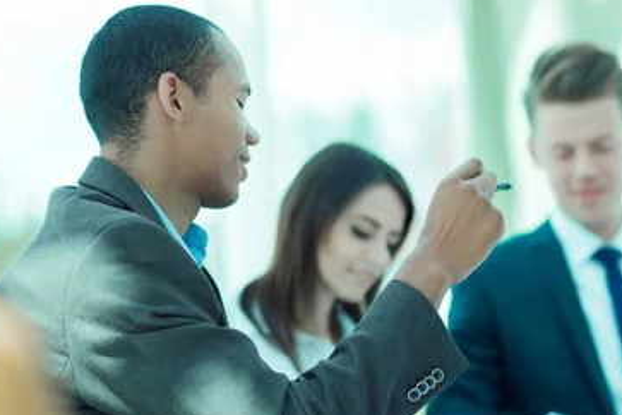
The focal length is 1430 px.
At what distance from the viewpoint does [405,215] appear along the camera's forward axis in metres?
3.23

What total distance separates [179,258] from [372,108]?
3.86 meters

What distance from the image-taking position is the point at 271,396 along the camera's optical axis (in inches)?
57.3

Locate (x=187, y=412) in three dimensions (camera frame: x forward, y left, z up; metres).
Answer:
(1.46, 0.13, -0.21)

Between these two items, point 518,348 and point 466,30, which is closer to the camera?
point 518,348

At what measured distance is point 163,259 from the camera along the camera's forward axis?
1543 mm

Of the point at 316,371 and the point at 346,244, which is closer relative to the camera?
the point at 316,371

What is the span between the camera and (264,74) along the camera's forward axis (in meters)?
5.06

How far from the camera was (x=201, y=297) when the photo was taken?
1552 mm

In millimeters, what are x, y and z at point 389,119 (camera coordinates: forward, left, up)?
(5381, -295, 330)

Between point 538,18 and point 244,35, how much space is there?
1.10 meters

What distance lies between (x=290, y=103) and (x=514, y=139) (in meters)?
0.82

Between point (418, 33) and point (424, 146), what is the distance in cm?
43

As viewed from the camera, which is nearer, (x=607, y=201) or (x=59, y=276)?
(x=59, y=276)

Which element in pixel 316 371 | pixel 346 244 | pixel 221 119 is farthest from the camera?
pixel 346 244

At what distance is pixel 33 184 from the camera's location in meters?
4.93

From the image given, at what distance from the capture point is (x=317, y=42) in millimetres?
5278

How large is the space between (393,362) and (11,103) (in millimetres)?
3622

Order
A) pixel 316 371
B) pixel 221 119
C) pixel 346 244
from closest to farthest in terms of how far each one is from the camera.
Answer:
pixel 316 371
pixel 221 119
pixel 346 244

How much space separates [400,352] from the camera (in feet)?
4.93

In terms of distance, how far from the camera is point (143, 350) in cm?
149

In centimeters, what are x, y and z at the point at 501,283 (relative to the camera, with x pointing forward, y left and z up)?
(262, -35, -14)

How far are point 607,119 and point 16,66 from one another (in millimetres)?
2621
